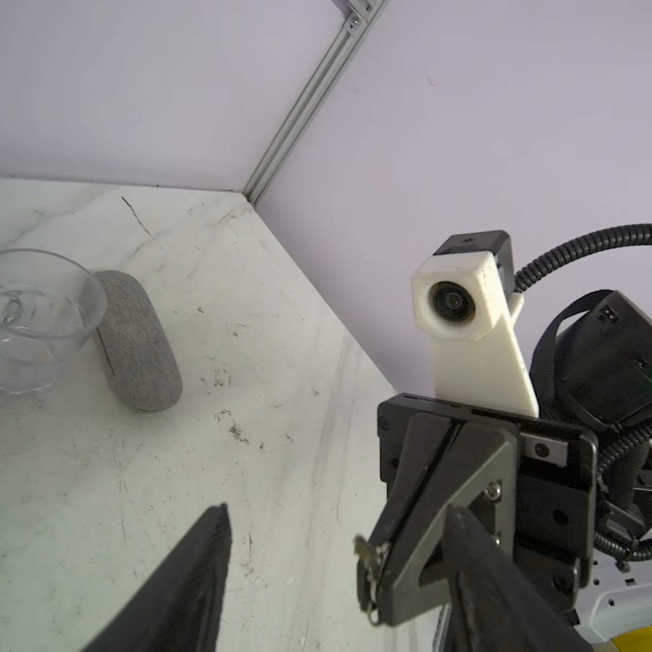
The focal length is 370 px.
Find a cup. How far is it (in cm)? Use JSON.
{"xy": [33, 295], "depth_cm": 31.0}
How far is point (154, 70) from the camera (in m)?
0.470
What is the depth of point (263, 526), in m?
0.382
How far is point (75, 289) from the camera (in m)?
0.318
